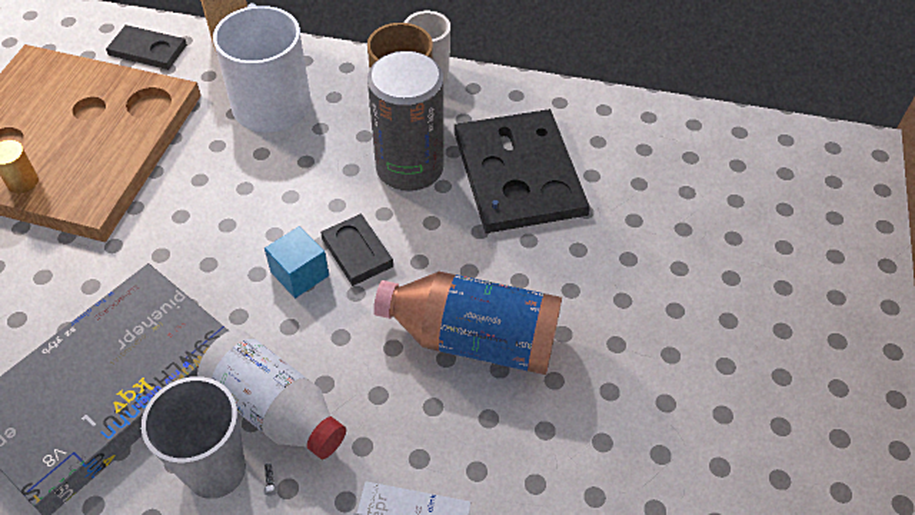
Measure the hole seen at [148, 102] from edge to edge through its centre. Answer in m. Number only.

0.044

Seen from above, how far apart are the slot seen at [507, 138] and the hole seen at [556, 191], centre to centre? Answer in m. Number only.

0.081

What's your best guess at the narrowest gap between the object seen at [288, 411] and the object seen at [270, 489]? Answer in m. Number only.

0.016

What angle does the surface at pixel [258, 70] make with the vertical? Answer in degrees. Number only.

1

